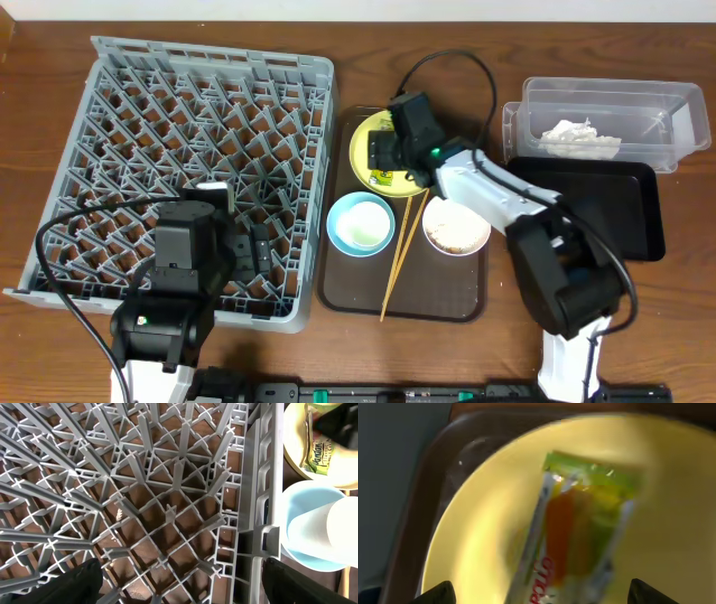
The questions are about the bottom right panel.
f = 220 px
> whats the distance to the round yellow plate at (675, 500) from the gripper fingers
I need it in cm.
8.3 cm
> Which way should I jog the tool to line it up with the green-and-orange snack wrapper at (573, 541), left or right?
right
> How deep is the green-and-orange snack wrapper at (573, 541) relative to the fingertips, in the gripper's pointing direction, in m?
0.024 m
